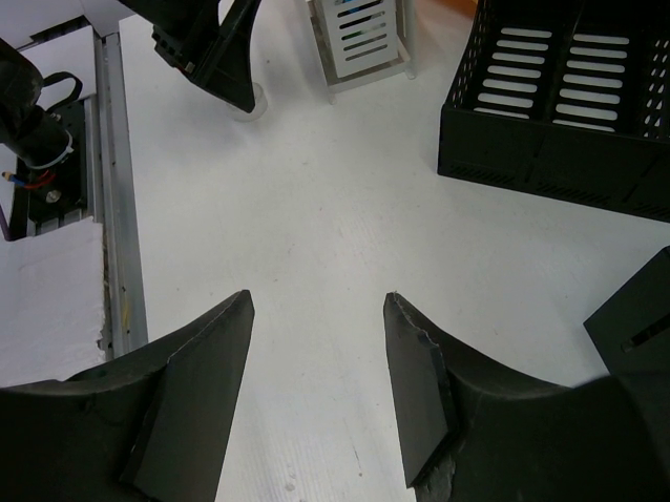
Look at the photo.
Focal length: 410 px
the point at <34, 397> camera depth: 42 mm
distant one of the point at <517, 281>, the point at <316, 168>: the point at <316, 168>
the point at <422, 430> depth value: 89 mm
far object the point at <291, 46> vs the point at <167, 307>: the point at <291, 46>
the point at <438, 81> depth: 494 mm
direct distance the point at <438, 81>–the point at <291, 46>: 219 mm
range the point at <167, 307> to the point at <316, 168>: 214 mm
